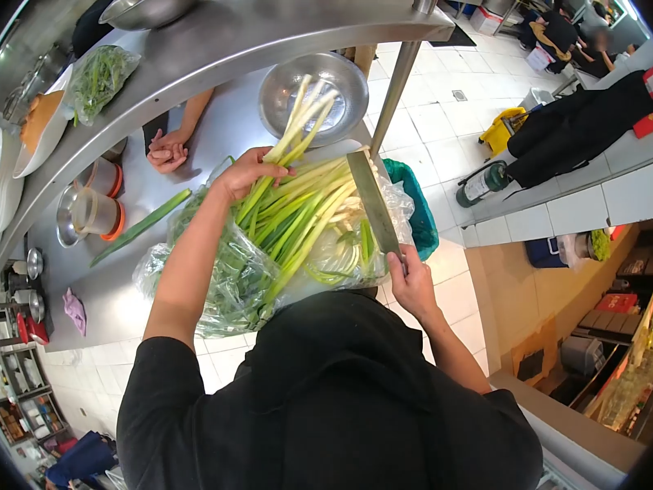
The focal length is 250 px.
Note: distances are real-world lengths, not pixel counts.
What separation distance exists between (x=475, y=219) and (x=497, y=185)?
0.481 m

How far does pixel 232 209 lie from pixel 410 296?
37.9cm

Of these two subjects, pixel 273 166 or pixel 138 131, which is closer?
pixel 273 166

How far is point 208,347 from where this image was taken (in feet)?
4.682

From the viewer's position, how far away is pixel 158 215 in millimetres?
624

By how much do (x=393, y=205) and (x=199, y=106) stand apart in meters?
0.656

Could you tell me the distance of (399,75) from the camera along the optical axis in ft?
0.996

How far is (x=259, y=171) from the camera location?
432 mm

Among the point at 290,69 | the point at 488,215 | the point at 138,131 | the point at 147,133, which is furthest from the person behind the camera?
the point at 488,215

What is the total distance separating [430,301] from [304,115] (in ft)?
1.295

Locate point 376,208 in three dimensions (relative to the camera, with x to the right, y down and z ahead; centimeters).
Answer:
(8.6, -6.1, 42.0)

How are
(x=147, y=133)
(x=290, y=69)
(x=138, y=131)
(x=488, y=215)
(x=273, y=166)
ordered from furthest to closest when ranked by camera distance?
(x=488, y=215) → (x=138, y=131) → (x=147, y=133) → (x=290, y=69) → (x=273, y=166)

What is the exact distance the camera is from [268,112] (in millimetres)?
548

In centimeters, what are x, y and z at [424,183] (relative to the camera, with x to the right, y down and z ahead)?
(63.3, -39.4, 149.8)

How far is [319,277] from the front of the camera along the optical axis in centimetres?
58.4

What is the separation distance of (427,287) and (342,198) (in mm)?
268

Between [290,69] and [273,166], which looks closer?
[273,166]

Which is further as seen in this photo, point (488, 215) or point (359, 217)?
point (488, 215)

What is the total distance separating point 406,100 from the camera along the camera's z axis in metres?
1.515

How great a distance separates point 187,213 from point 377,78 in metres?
1.728

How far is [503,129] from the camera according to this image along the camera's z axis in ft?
3.962

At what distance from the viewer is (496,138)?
1.349 metres

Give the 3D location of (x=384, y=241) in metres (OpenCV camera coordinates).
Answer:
(0.105, -0.007, 0.444)
